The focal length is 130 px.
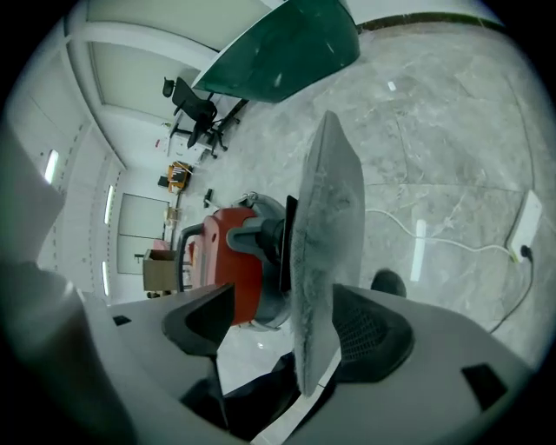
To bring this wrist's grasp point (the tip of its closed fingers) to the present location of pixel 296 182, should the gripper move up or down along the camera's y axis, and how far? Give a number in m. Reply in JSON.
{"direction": "up", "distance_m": 0.257}

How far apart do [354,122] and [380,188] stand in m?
0.334

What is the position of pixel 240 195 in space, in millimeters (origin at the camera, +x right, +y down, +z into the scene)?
(-307, -219, 1030)

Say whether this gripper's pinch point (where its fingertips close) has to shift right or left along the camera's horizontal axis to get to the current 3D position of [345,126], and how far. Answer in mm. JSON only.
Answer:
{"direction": "right", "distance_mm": 315}

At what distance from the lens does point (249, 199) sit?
10.45 inches

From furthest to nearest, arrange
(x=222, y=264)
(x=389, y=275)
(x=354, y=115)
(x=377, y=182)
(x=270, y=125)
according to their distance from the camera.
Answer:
(x=270, y=125), (x=354, y=115), (x=377, y=182), (x=389, y=275), (x=222, y=264)

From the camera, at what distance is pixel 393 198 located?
1.159 feet

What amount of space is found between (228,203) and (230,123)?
4.379 feet

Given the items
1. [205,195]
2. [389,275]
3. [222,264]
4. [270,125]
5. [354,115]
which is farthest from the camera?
[205,195]

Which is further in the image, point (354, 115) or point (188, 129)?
point (188, 129)

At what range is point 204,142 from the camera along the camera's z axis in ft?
5.858

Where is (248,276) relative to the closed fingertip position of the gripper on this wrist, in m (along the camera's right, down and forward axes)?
(-0.032, 0.016, 0.054)

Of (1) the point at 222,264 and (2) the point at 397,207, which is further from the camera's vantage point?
(2) the point at 397,207

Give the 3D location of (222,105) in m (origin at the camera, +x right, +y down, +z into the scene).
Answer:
(-0.792, -1.682, 1.429)

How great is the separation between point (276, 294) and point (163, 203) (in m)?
6.879

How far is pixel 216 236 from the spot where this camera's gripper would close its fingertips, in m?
0.097

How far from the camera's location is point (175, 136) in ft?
4.680

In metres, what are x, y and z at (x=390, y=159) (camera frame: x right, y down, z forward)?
(0.402, -0.228, 0.359)

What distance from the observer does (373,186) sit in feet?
1.319

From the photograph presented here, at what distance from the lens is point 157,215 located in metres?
4.577

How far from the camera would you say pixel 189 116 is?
1350 mm

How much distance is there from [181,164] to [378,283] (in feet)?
15.041

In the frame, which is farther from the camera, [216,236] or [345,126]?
[345,126]

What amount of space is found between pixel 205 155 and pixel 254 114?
72.31 inches

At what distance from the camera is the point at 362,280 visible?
1.276ft

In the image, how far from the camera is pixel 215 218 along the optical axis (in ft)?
0.636

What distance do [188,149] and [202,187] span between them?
0.747 metres
